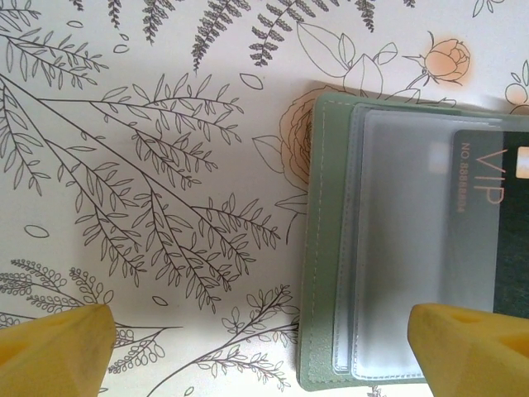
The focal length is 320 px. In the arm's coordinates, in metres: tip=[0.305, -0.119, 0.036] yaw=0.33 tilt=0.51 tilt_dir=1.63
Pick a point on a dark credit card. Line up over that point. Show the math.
Dark credit card: pixel (488, 231)
Spot straight below the gripper: (263, 296)
Error right in the image: about 0.080 m
Error up in the image: about 0.022 m
Image right, in the arm's axes = (cos(yaw), sin(yaw)) = (cos(0.33), sin(0.33)) = (0.946, 0.324)
Image up, in the arm's axes = (-sin(yaw), cos(yaw)) = (-0.324, 0.946)
Move = error right * image right + error up * image up = 0.080 * (0.946, 0.324) + 0.022 * (-0.324, 0.946) = (0.069, 0.047) m
Goal = tip + move = (0.305, -0.119) + (0.069, 0.047) = (0.374, -0.072) m
Distance to move = sqrt(0.069^2 + 0.047^2) = 0.083 m
Lined up before the move (within 0.02 m)? 0.083 >= 0.02, so no
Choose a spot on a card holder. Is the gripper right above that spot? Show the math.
Card holder: pixel (318, 248)
Spot straight below the gripper: (263, 296)
Error right in the image: about 0.018 m
Error up in the image: about 0.017 m
Image right, in the arm's axes = (cos(yaw), sin(yaw)) = (cos(0.33), sin(0.33)) = (0.946, 0.324)
Image up, in the arm's axes = (-sin(yaw), cos(yaw)) = (-0.324, 0.946)
Move = error right * image right + error up * image up = 0.018 * (0.946, 0.324) + 0.017 * (-0.324, 0.946) = (0.012, 0.022) m
Goal = tip + move = (0.305, -0.119) + (0.012, 0.022) = (0.317, -0.097) m
Distance to move = sqrt(0.012^2 + 0.022^2) = 0.025 m
Lined up (within 0.02 m)? 0.025 >= 0.02, so no
